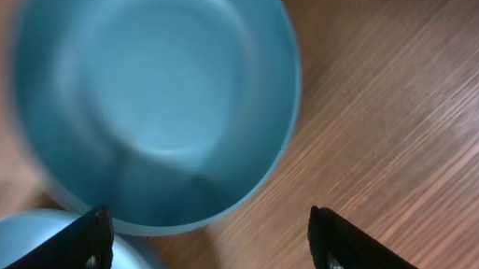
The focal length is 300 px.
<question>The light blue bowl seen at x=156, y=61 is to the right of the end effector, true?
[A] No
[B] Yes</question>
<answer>A</answer>
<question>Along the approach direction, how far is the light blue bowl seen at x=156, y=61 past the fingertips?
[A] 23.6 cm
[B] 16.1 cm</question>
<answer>B</answer>
